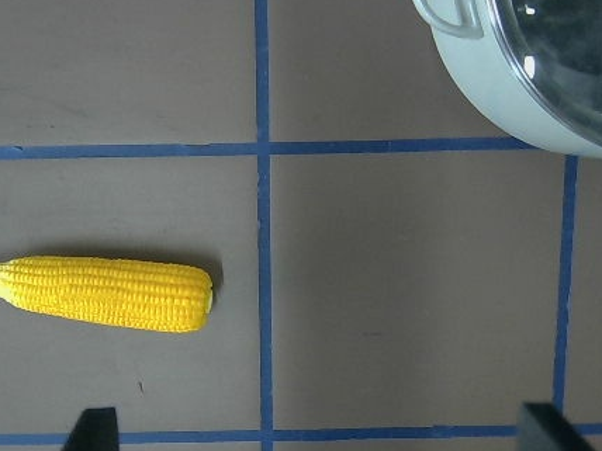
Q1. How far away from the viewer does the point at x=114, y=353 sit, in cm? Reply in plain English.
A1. The camera is 52.8 cm from the point at x=114, y=353.

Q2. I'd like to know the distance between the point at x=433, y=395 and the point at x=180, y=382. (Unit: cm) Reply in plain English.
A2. About 20.7 cm.

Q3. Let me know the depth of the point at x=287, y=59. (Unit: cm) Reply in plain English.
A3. 48.7 cm from the camera.

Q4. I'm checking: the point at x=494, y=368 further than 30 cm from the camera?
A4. yes

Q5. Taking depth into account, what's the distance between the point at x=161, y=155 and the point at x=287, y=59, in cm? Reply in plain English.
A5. Roughly 12.2 cm.

